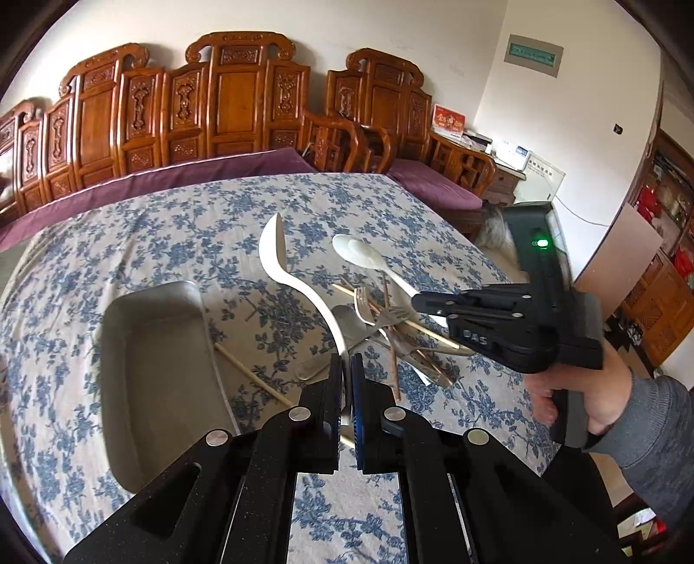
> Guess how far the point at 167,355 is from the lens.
roughly 243 millimeters
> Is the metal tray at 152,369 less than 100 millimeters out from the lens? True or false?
false
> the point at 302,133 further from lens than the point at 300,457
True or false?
true
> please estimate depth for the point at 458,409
roughly 270 millimeters
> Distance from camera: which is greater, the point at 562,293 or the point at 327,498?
the point at 327,498
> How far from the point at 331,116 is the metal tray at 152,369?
roughly 1256 millimeters
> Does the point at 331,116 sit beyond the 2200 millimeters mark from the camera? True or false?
false
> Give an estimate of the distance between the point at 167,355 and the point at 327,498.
roughly 221 millimeters
